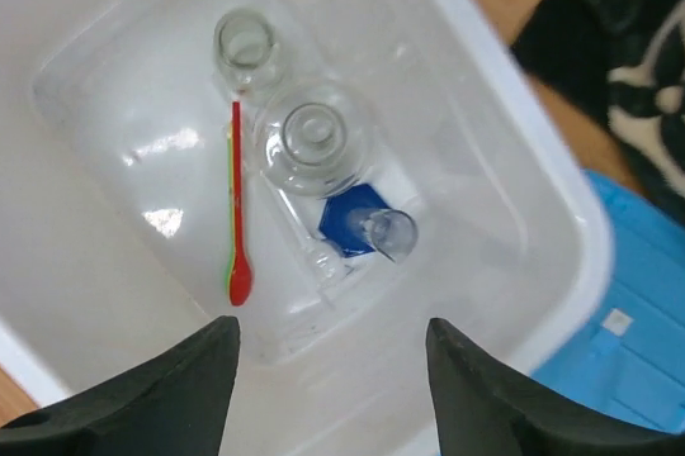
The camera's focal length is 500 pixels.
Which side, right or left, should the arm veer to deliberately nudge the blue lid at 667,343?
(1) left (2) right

(2) right

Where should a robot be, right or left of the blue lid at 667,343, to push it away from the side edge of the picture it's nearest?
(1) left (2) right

(2) right

